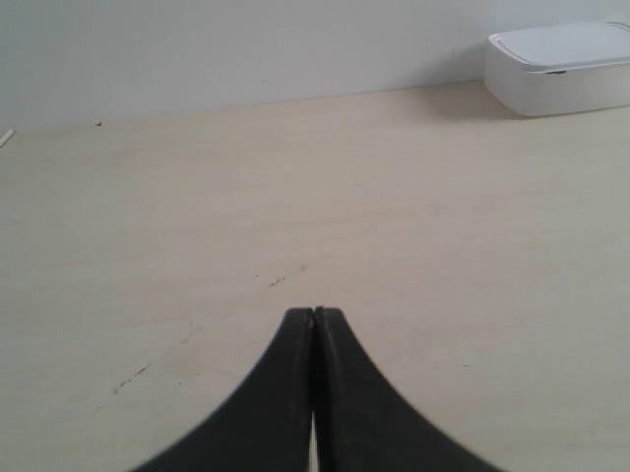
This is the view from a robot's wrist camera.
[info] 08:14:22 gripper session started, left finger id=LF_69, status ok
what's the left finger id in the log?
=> the left finger id is LF_69.
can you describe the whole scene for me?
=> a dark, pointed gripper reaches in from the bottom over a light, wood-toned surface with a few dark scuff marks. a white container with rounded corners sits toward the back right, and there's a plain pale wall behind. most of the surface is clear.
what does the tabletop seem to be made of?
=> light wood or wood-look laminate
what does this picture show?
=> it shows a mostly empty pale tabletop with a white container near the back right and dark gripper fingers at the bottom.
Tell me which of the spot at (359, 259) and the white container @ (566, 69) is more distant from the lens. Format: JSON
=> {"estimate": "white container @ (566, 69)"}
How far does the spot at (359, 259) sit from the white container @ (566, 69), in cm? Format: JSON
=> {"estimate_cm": 32.8}
